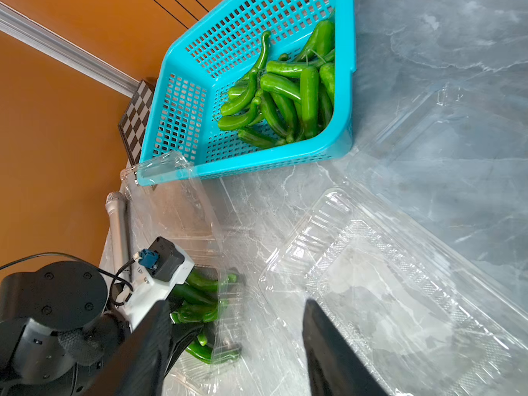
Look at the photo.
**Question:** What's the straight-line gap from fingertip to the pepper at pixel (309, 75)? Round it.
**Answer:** 28 cm

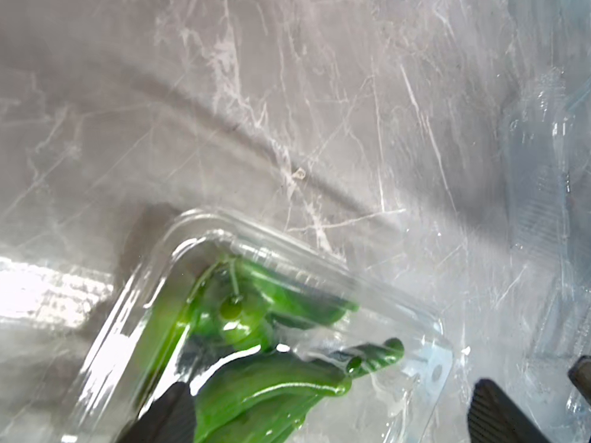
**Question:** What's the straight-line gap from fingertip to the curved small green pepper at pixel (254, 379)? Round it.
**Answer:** 9 cm

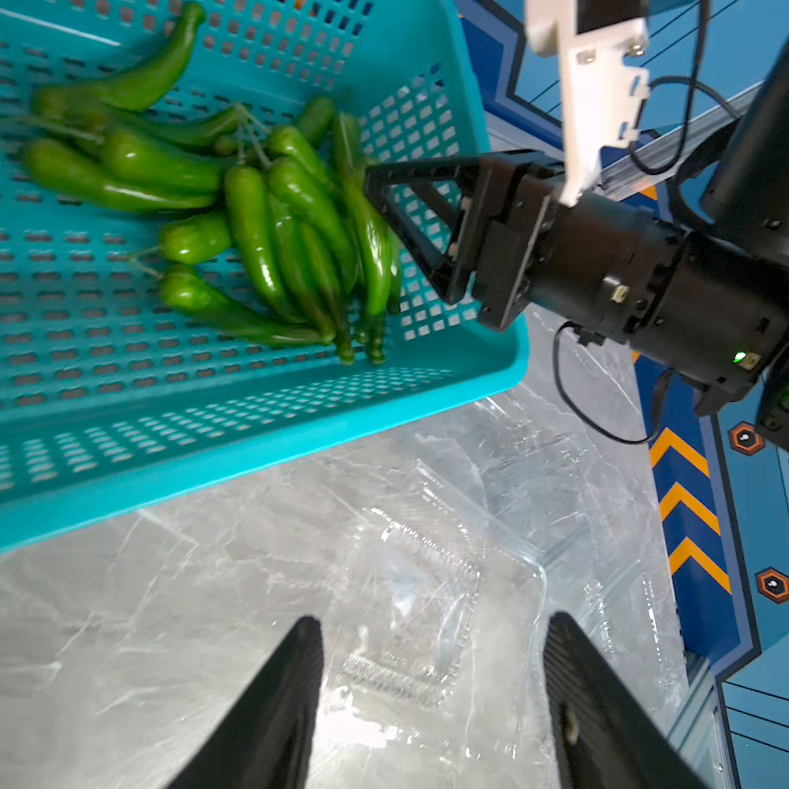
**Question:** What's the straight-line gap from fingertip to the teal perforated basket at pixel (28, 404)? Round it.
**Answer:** 22 cm

